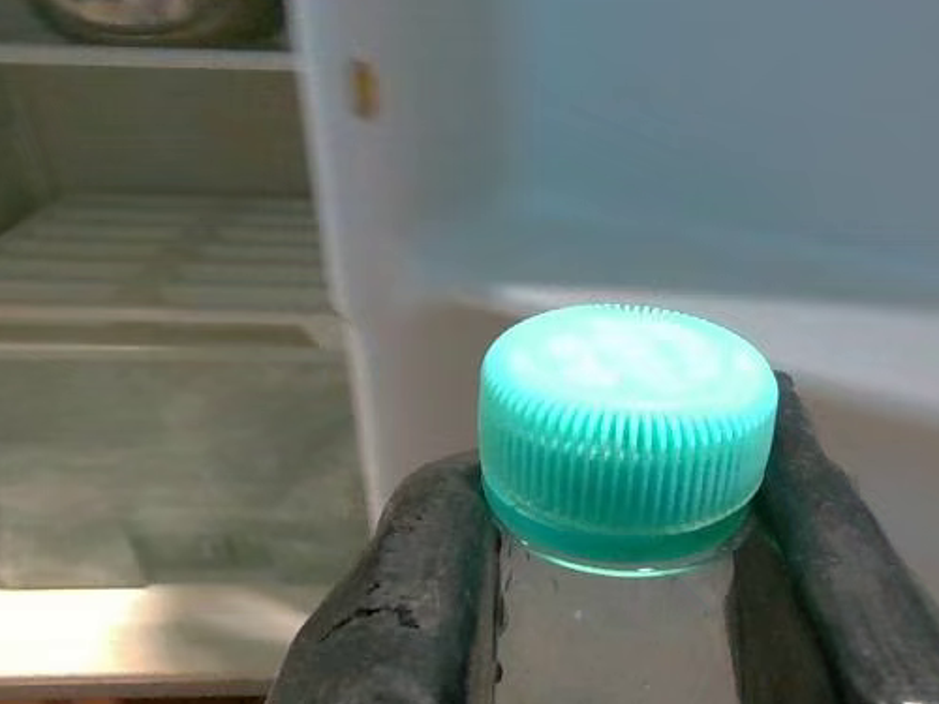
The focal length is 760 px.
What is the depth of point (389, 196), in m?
0.216
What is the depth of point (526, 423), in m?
0.071
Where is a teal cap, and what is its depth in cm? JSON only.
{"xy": [628, 415], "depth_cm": 6.8}
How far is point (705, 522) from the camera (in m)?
0.072
